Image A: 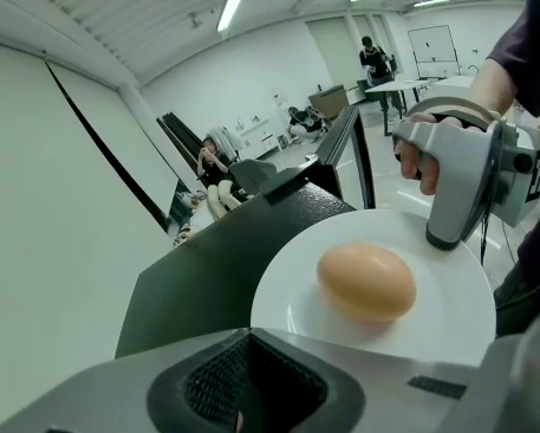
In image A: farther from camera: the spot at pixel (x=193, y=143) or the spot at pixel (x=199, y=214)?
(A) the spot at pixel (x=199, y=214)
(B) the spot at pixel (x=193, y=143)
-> B
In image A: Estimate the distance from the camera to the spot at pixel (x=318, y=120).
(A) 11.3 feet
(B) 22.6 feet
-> A
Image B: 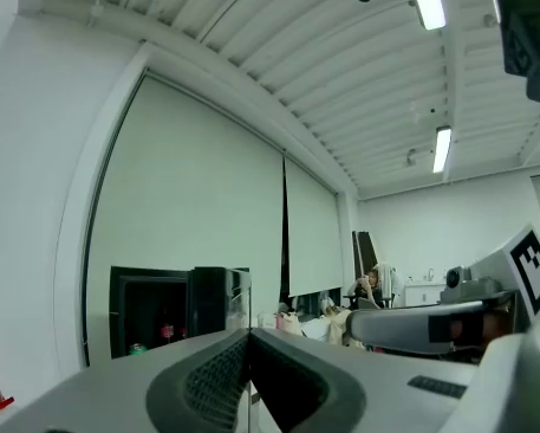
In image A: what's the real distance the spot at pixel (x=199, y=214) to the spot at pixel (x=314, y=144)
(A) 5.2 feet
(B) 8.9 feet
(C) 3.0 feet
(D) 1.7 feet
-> B
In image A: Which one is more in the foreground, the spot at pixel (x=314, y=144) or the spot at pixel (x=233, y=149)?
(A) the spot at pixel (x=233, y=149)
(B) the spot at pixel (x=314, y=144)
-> A
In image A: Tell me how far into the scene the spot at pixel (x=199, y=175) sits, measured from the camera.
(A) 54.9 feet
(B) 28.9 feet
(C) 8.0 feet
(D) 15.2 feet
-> C
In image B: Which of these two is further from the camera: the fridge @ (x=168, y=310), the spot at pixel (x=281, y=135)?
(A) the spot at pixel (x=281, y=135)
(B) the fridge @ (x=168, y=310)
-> A
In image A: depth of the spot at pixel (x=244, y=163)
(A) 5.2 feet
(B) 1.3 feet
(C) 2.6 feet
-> A
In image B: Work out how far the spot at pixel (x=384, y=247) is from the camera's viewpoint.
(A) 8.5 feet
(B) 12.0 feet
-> B
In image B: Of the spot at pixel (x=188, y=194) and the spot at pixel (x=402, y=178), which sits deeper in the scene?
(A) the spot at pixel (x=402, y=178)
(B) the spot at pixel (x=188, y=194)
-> A
